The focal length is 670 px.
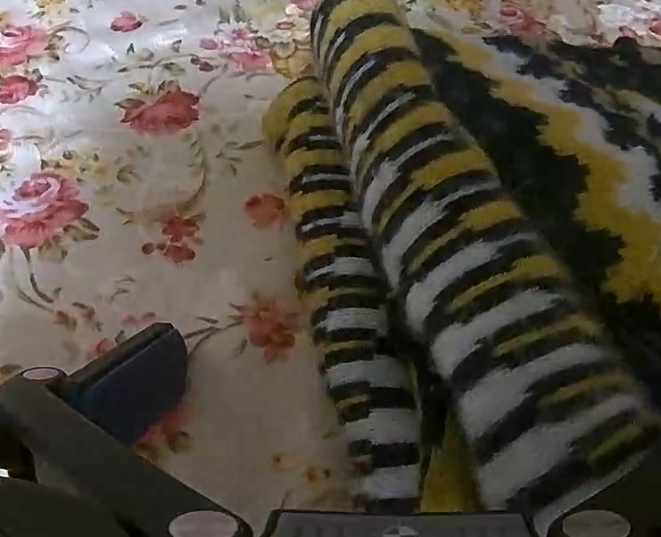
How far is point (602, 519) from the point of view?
63 mm

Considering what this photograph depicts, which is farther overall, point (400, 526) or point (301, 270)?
point (301, 270)

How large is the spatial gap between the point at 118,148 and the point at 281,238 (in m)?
0.06

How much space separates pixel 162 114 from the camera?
7.78 inches

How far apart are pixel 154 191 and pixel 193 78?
2.00 inches

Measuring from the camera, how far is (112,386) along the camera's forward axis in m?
0.11

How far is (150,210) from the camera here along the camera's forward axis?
17.5 centimetres

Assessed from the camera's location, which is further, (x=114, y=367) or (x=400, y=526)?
(x=114, y=367)

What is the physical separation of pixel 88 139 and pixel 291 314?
0.270 ft

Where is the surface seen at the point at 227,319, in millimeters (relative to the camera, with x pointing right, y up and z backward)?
(-25, -13, -160)

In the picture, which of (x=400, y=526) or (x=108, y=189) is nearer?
(x=400, y=526)

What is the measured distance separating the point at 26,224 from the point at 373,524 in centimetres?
13.6

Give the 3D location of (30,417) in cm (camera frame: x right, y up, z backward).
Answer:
(-4.3, -2.2, -8.7)

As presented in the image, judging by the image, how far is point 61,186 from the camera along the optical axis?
0.573 ft

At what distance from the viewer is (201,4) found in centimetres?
23.6

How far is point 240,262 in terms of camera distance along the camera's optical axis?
17.0cm

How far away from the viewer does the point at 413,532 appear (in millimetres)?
65
